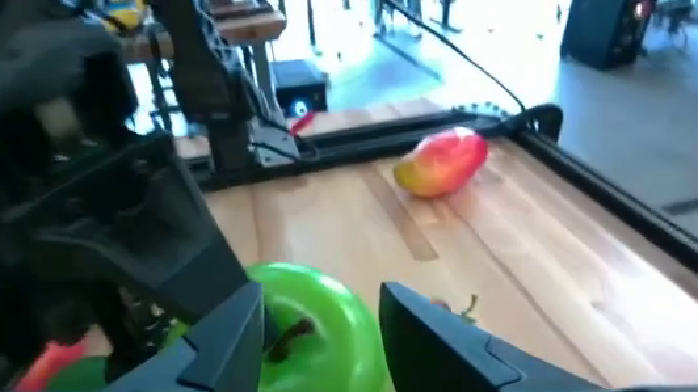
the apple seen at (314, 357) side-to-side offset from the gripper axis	Left: 4mm.
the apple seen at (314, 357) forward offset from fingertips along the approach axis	12mm.
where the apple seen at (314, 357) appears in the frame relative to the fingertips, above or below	Below.
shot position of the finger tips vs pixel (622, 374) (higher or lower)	Higher.
